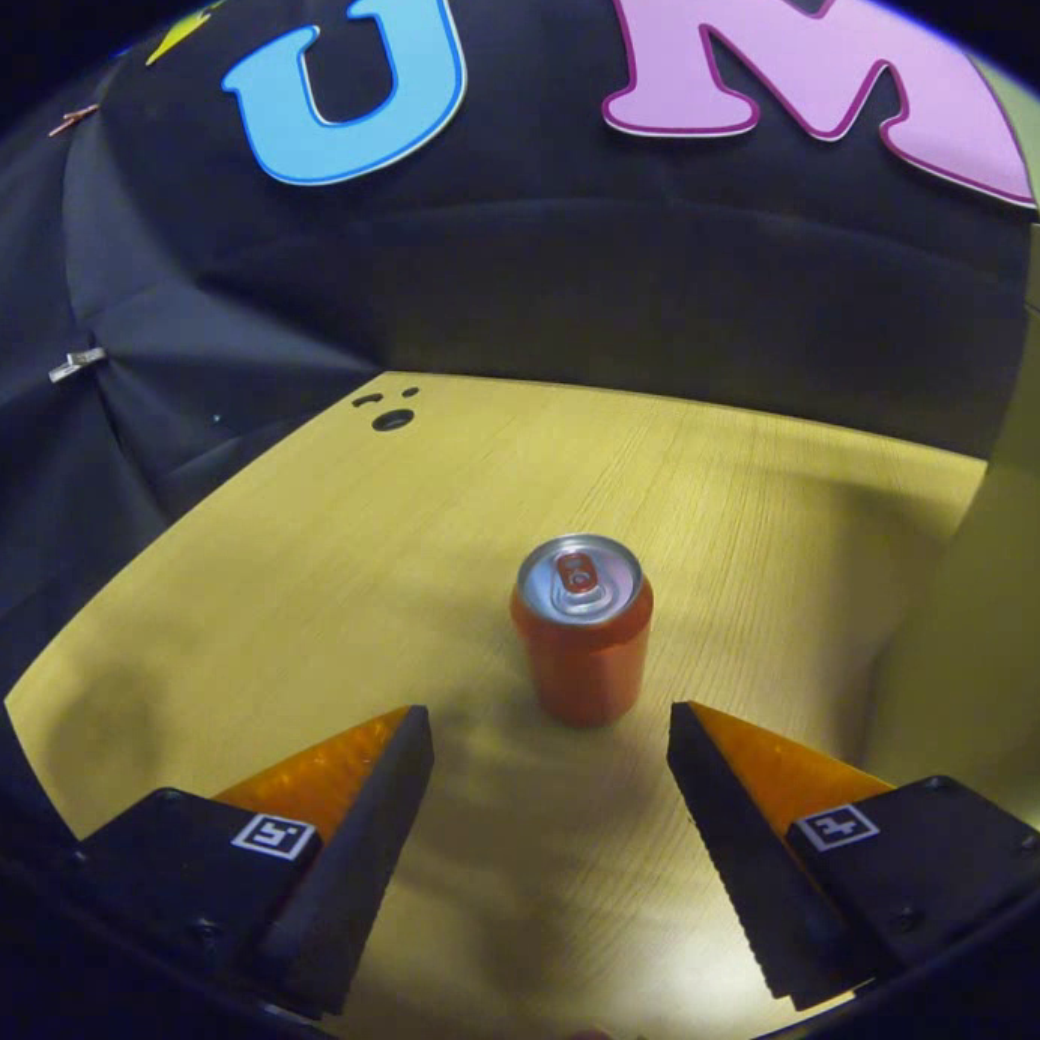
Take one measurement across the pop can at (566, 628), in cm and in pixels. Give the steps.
Actual size ≈ 5.6 cm
Edge pixels: (513, 620), (647, 641)
Apparent size = √((647 - 513)² + (641 - 620)²) = 136 px
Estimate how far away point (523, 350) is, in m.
0.536
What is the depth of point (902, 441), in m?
0.412
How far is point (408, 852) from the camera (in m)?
0.191
